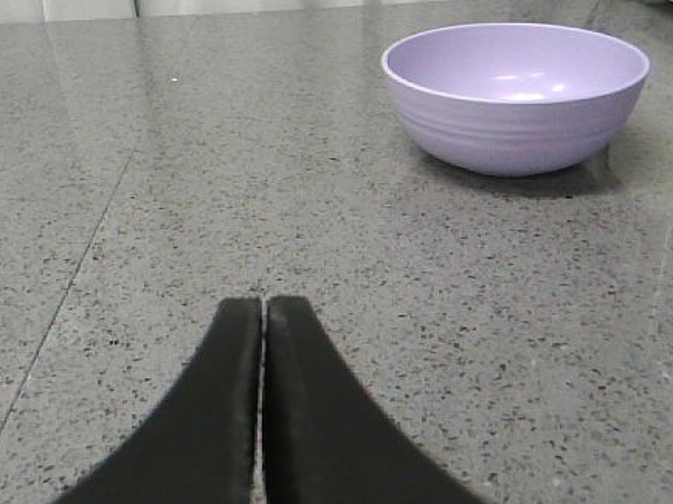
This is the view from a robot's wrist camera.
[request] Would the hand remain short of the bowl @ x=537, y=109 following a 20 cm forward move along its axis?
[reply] Yep
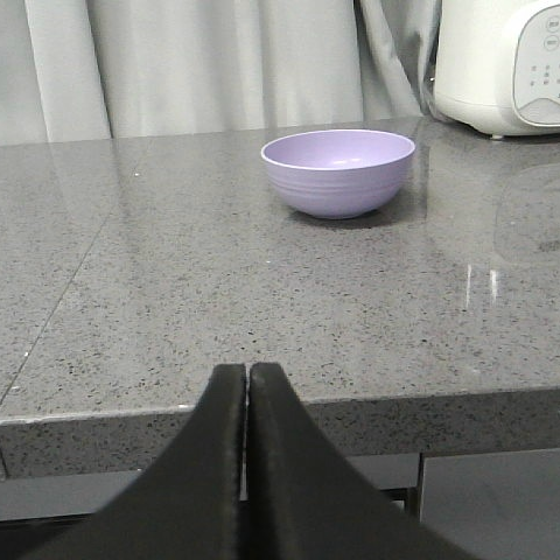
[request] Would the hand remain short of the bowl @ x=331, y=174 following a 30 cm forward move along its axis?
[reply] Yep
